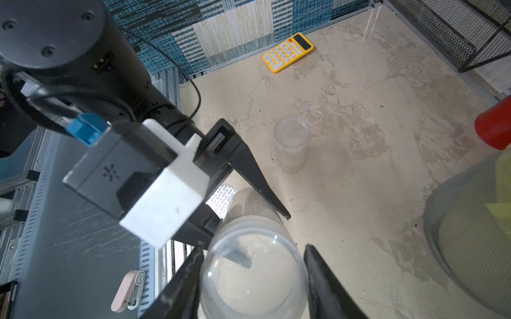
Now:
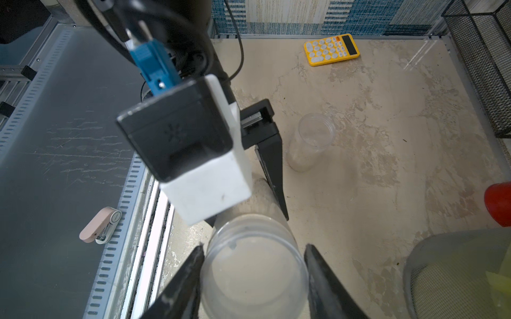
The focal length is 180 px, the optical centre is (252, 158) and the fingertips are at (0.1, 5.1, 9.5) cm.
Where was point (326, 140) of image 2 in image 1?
[304, 135]
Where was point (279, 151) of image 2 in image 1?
[250, 158]
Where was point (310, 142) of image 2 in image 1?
[294, 142]
